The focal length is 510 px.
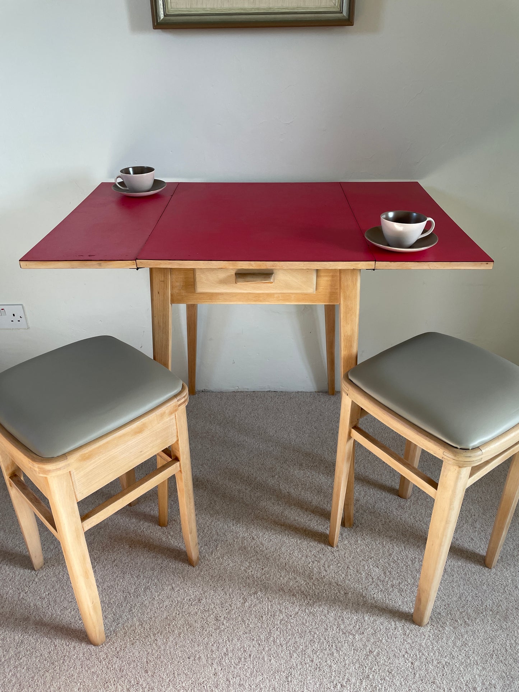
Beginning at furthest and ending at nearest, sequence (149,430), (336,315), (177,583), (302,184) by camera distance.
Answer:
1. (336,315)
2. (302,184)
3. (177,583)
4. (149,430)

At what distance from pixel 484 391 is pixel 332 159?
3.01ft

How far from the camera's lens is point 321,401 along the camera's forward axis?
204 cm

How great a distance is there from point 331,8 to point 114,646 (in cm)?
176

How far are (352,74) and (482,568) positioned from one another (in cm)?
146

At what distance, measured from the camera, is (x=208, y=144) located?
1.63 m

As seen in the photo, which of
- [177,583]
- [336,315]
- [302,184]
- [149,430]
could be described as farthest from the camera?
[336,315]

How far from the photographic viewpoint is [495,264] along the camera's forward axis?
181 centimetres

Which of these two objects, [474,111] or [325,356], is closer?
[474,111]

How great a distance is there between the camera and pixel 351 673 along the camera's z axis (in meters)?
1.15

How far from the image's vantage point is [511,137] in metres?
1.61

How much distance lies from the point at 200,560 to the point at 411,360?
0.79 meters

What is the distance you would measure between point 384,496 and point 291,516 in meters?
0.31

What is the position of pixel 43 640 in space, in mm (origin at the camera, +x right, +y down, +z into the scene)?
(-515, 705, 1221)

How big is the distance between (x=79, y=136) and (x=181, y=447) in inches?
42.1

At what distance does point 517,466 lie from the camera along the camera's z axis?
1.26 metres

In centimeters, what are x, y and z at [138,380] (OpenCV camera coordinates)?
(-27, 8, 114)

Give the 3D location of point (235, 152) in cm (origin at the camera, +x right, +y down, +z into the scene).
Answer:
(-8, -62, 164)

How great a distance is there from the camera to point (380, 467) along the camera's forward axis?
5.66 feet

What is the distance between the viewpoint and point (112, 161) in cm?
167

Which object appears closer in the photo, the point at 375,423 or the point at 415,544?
the point at 415,544

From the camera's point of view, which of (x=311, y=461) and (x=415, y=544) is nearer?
(x=415, y=544)

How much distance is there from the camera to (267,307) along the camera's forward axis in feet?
6.32
